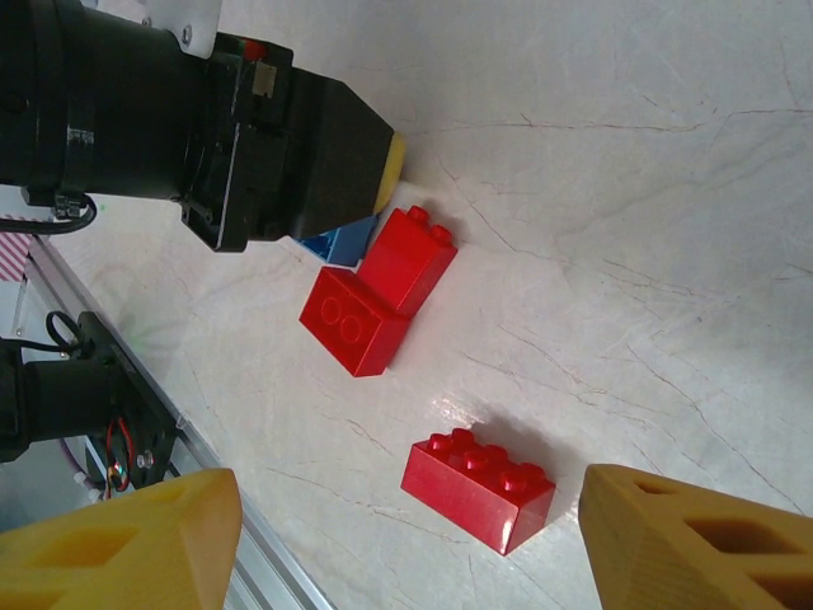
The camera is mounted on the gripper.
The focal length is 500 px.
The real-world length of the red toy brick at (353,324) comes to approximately 5 cm.
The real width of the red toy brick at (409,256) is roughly 3 cm.
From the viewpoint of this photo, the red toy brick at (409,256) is 22 cm away.
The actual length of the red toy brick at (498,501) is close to 6 cm.
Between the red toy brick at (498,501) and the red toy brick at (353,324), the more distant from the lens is the red toy brick at (353,324).
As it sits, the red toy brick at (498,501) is 3 cm tall.
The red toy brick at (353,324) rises 2 cm from the table.
